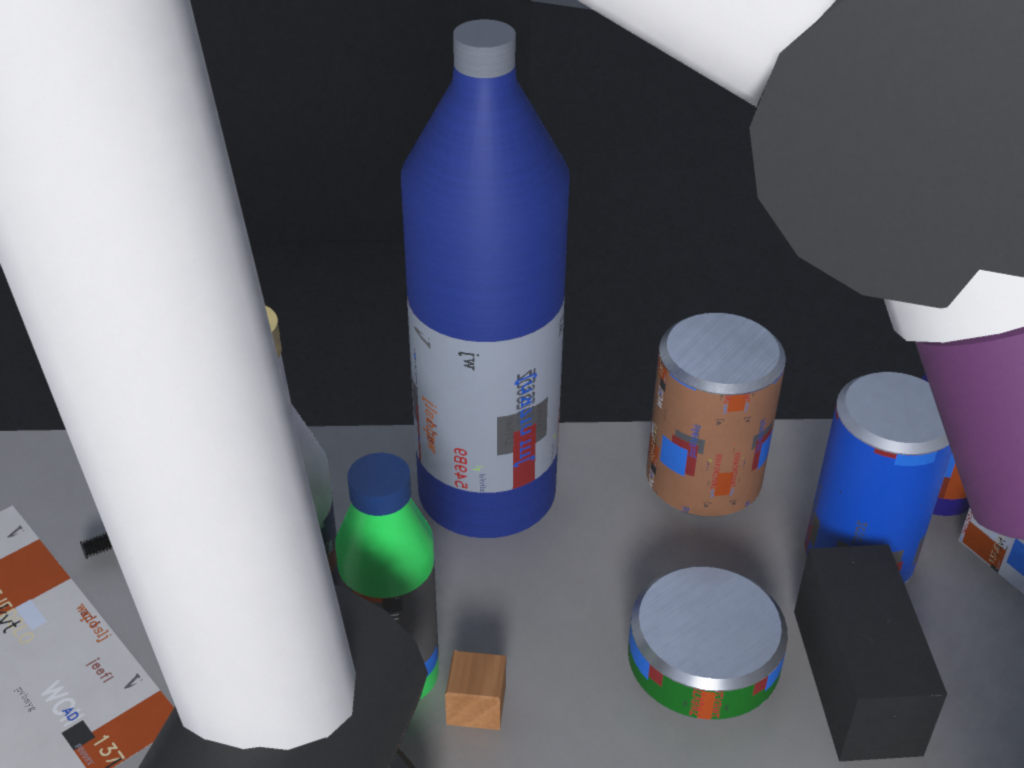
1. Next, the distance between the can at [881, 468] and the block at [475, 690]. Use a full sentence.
The distance from the can at [881, 468] to the block at [475, 690] is 0.246 m.
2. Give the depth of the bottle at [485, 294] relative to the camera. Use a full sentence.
Relative to the camera, the bottle at [485, 294] sits at a depth of 0.677 m.
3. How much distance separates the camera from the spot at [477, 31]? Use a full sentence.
The camera sees the spot at [477, 31] at a depth of 0.630 m.
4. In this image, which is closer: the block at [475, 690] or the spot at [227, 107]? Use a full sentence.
In the depth comparison of the block at [475, 690] and the spot at [227, 107], the closer one is the block at [475, 690].
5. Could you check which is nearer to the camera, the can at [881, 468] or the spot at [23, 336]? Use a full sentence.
Of the can at [881, 468] and the spot at [23, 336], the lower depth value goes to the can at [881, 468].
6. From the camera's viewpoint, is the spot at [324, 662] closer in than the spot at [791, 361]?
yes
